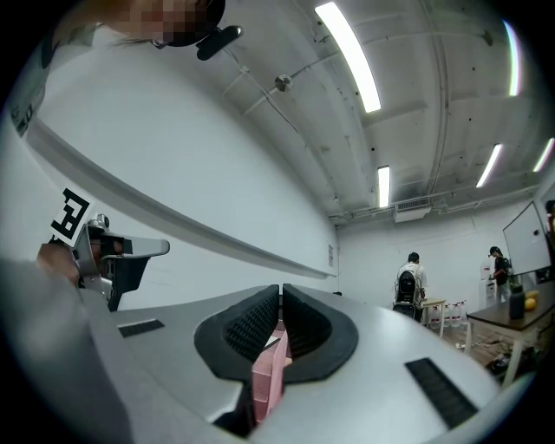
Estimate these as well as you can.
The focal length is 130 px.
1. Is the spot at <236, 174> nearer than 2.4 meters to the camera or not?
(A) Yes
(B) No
A
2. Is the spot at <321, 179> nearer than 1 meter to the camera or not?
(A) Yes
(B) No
B
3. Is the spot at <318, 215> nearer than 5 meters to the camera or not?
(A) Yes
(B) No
A
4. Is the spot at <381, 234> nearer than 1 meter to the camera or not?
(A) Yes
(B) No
B
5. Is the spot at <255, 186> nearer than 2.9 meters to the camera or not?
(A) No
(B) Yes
B
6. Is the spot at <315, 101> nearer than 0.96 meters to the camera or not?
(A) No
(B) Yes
A
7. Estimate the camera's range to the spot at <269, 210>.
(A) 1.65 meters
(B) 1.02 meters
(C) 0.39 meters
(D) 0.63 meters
A
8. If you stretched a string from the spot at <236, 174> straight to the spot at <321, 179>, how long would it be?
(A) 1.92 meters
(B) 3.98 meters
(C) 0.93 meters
A
